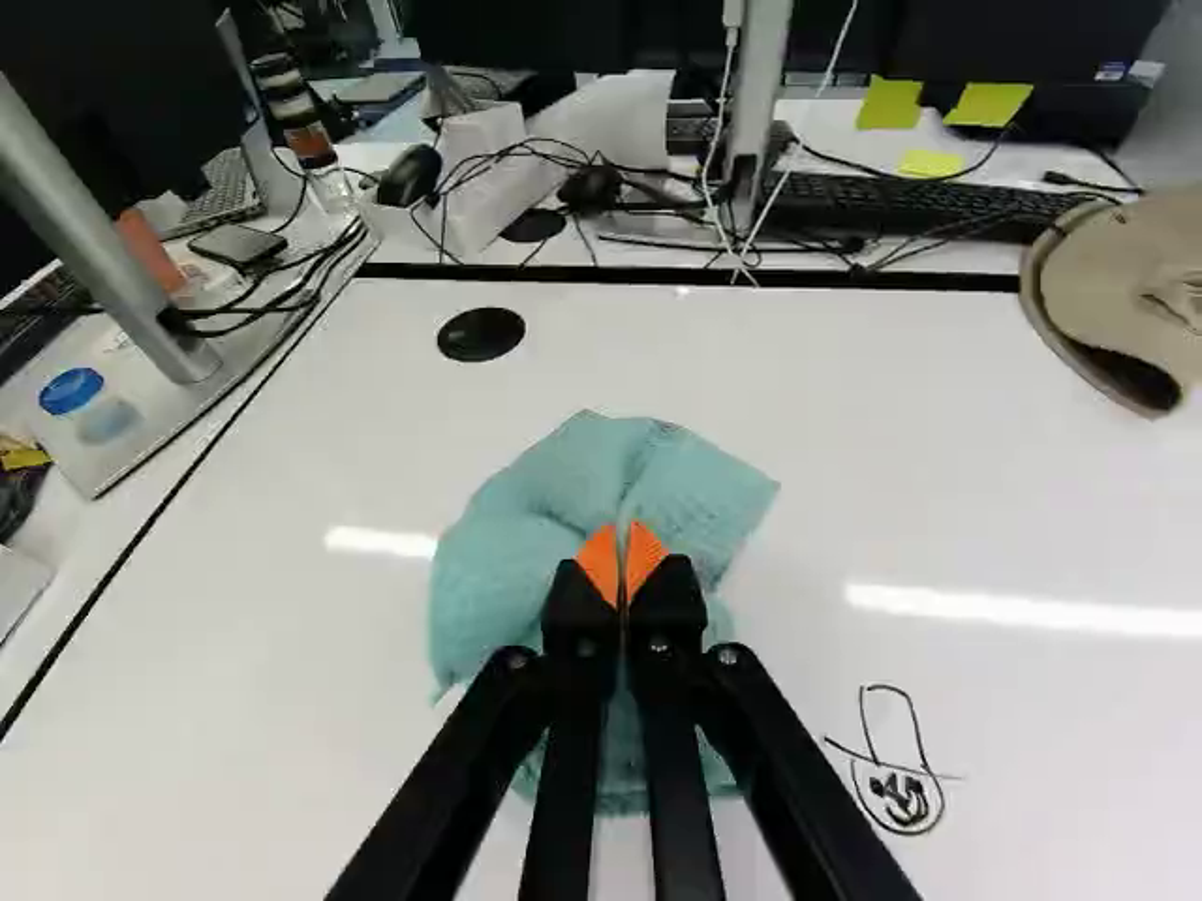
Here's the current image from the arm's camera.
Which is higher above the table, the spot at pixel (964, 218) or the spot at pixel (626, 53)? the spot at pixel (626, 53)
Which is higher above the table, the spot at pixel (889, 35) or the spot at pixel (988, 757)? the spot at pixel (889, 35)
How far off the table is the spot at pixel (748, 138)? 0.109 m
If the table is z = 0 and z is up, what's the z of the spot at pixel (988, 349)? 0.000 m
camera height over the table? 0.272 m
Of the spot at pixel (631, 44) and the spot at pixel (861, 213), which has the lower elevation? the spot at pixel (861, 213)
